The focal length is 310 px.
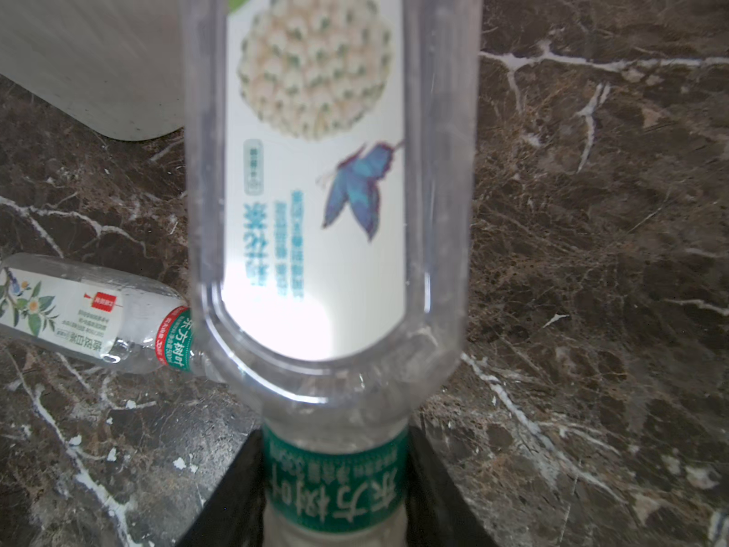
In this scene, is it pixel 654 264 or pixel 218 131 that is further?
pixel 654 264

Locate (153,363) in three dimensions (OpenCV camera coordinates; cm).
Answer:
(-15.0, 5.9, 20.4)

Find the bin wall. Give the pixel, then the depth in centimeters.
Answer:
(89, 62), 19.6 centimeters

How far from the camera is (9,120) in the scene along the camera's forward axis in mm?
310

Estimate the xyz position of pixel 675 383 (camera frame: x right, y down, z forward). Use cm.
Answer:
(19.4, 6.4, 21.2)

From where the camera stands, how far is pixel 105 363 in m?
0.193

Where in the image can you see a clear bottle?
(326, 189)

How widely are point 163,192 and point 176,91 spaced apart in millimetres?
84

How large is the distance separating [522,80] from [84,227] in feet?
1.359

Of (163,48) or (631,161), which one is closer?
(163,48)

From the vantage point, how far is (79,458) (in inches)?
9.32

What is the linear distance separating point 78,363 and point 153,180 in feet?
0.557

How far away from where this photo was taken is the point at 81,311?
0.634 feet

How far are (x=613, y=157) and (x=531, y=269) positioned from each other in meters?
0.099

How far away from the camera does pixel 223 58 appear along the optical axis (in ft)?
0.199

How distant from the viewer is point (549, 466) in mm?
209

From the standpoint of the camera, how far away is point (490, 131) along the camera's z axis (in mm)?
252

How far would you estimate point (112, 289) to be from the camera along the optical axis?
196 millimetres

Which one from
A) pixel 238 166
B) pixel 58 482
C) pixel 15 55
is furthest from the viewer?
pixel 58 482
